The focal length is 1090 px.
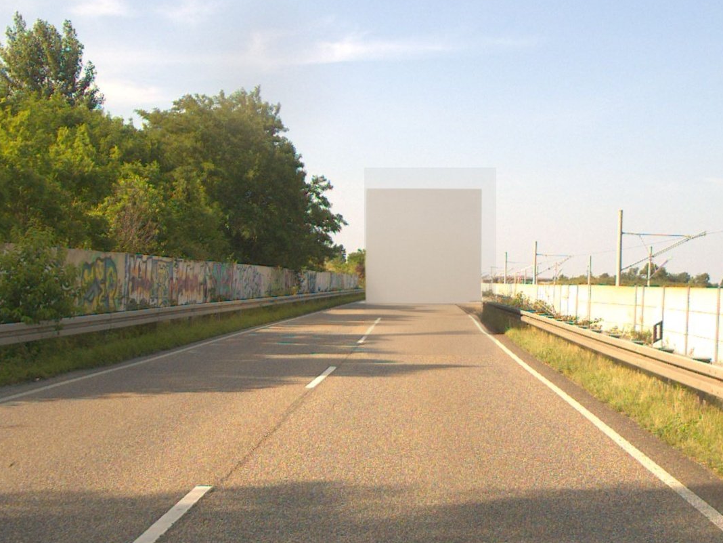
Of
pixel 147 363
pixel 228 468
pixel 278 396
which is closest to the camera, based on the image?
pixel 228 468

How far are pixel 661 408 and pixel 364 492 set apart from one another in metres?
5.47

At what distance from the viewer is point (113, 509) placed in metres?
7.49

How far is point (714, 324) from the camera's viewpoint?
43.1m

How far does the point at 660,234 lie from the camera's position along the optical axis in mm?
66749

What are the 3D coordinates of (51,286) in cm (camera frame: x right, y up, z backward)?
(-507, -23, -1837)

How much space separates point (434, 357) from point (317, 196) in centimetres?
5070

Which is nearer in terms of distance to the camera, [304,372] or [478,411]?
[478,411]

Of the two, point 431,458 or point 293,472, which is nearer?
point 293,472

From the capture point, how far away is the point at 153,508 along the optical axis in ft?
24.9

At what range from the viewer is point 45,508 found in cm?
761

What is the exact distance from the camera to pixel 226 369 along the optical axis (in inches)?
757

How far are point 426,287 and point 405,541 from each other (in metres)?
25.3

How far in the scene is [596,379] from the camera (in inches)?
637

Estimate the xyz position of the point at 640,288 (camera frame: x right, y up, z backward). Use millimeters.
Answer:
(15194, -866, -58571)

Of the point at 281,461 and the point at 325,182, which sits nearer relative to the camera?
the point at 281,461

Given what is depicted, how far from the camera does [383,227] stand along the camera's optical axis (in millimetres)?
31807

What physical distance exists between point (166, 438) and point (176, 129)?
49146 millimetres

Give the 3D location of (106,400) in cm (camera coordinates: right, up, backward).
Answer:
(-320, -155, -1407)

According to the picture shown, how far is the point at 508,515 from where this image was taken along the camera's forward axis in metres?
7.31

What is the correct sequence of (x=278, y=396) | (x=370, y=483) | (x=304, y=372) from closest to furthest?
(x=370, y=483), (x=278, y=396), (x=304, y=372)

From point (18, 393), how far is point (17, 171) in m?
11.9

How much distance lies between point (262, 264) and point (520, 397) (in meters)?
48.3
